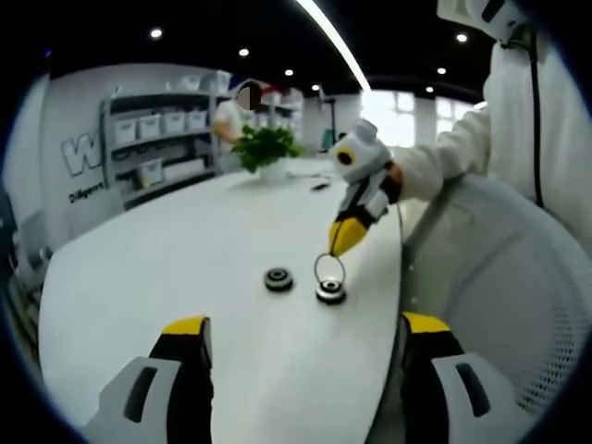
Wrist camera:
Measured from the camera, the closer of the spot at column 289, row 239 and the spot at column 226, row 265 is the spot at column 226, row 265.
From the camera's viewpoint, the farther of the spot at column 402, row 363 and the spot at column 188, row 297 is the spot at column 188, row 297.
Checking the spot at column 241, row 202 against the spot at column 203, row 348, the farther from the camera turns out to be the spot at column 241, row 202.
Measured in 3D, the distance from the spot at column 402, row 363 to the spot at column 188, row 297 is 296 millimeters.
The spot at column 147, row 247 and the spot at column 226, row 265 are 273 millimeters apart.
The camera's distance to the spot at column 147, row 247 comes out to 398 millimeters.
